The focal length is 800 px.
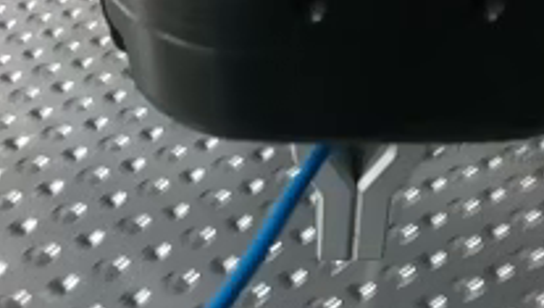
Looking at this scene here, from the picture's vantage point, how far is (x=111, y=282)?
21.8 cm

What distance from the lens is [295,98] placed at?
0.300ft

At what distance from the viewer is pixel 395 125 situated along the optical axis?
3.69 inches

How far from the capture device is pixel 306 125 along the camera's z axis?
9.4cm

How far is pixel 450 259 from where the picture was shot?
0.239 meters

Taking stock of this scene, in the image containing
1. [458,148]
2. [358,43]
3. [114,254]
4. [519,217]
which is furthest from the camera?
[458,148]

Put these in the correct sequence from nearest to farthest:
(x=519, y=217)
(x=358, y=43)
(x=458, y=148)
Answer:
(x=358, y=43)
(x=519, y=217)
(x=458, y=148)

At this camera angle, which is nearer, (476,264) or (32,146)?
(476,264)

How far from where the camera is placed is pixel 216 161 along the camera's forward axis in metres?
0.272

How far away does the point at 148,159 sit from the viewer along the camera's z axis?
0.268 metres

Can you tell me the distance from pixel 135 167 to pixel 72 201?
0.029 metres

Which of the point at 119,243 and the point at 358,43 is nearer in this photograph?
the point at 358,43

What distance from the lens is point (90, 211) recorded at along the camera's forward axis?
24.2 centimetres

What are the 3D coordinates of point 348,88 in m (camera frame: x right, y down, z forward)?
(0.009, -0.007, 0.090)

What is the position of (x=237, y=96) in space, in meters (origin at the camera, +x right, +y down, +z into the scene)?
(-0.004, -0.007, 0.092)

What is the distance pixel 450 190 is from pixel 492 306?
0.055 m

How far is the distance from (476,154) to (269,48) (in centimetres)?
21.5

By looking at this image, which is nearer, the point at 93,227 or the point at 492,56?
the point at 492,56

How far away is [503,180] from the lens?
27.6cm

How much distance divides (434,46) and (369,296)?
14.5 centimetres

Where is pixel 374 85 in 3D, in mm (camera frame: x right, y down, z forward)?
(11, -8, 90)

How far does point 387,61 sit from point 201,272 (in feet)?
0.481

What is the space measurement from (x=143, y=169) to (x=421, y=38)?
0.615ft
